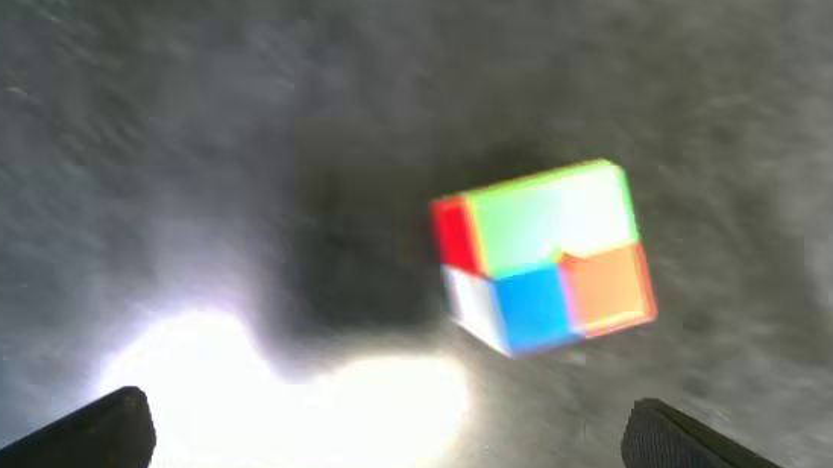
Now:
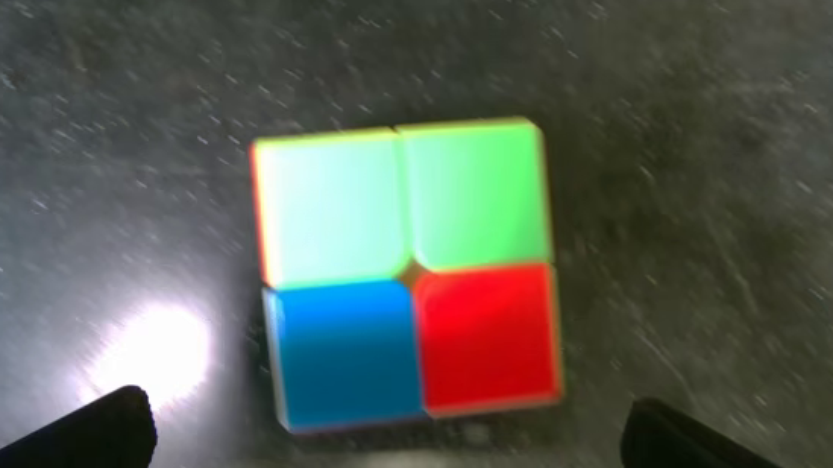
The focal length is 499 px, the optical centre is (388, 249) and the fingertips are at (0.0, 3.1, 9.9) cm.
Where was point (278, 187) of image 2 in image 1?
[488, 221]
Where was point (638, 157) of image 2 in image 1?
[659, 159]
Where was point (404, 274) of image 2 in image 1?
[558, 259]
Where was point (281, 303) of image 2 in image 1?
[495, 286]
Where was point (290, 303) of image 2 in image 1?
[503, 285]
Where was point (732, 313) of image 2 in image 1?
[730, 253]
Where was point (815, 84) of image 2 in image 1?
[769, 92]
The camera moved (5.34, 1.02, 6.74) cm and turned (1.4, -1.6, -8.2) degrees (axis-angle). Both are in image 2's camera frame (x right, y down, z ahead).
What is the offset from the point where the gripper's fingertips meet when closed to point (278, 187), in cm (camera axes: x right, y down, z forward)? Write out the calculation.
Match in image 1: (488, 221)
Lens distortion: small
Without the rotation = (488, 221) rotated by (-1.4, 1.6, 8.2) degrees = (505, 249)
Parallax in x = 505 − 278 = 227 px
Pixels from centre = 505 − 388 = 117 px
Depth = (focal length × move right − pixels from centre × move ahead) ÷ parallax = (499 × 5.34 − 117 × 6.74) ÷ 227 = (2664.66 − 788.58) ÷ 227 = 1876.08 ÷ 227 = 8.3 cm
Right of the camera = (x − centre x) × depth ÷ focal length = (278 − 388) × 8.3 ÷ 499 = -1.8 cm
Down from the camera = (y − centre y) × depth ÷ focal length = (187 − 249) × 8.3 ÷ 499 = -1.0 cm
From the fingertips = (right, down, depth) − fingertips = (-1.8, -1.0, 8.3) − (0.0, 3.1, 9.9) = (-1.8, -4.1, -1.6) cm
Would closing now pinch that exact spot? no
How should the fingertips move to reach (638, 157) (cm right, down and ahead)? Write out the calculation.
Match in image 1: (659, 159)
Lens distortion: small
Without the rotation = (659, 159) rotated by (-1.4, 1.6, 8.2) degrees = (686, 211)
Parallax in y = 211 − 157 = 54 px
Pixels from centre = 211 − 249 = -38 px
Depth = (focal length × move down − pixels from centre × move ahead) ÷ parallax = (499 × 1.02 − (-38) × 6.74) ÷ 54 = (508.98 − (-256.12)) ÷ 54 = 765.1 ÷ 54 = 14.2 cm
Right of the camera = (x − centre x) × depth ÷ focal length = (638 − 388) × 14.2 ÷ 499 = 7.1 cm
Down from the camera = (y − centre y) × depth ÷ focal length = (157 − 249) × 14.2 ÷ 499 = -2.6 cm
From the fingertips = (right, down, depth) − fingertips = (7.1, -2.6, 14.2) − (0.0, 3.1, 9.9) = (7.1, -5.7, 4.3) cm
Would closing now pinch that exact spot? no
